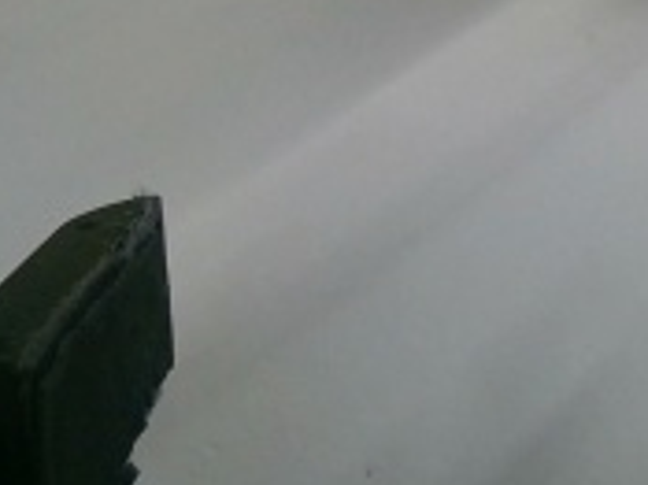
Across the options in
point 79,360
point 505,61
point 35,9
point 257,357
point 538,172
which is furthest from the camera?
point 35,9

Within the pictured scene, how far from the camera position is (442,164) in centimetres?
20.4

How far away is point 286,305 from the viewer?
0.19 metres

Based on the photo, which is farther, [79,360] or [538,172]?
[538,172]

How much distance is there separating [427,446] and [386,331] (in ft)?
0.09

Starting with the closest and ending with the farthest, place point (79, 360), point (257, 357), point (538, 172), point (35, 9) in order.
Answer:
point (79, 360) < point (257, 357) < point (538, 172) < point (35, 9)

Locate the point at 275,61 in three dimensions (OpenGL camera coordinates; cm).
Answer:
(-1.3, 5.2, -22.7)

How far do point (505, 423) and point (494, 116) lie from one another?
0.08m

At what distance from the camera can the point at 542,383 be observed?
0.17 meters

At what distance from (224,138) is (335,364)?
7.1cm

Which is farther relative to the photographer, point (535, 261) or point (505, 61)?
point (505, 61)

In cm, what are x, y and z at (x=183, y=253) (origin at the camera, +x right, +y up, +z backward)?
(-3.3, -0.2, -19.5)

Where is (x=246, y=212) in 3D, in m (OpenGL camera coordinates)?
(-0.019, 0.008, -0.200)

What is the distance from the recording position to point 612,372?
172mm

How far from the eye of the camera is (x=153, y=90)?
0.733 ft

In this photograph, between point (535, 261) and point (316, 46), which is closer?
point (535, 261)

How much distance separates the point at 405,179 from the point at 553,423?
0.230 feet

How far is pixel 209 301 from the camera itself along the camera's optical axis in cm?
18.8

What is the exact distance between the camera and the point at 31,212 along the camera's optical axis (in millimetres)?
204

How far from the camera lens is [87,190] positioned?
20.7 centimetres

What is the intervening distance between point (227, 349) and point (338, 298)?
2.7 cm

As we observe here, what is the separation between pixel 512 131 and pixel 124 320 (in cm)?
14.7

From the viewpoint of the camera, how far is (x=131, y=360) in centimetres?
8.8
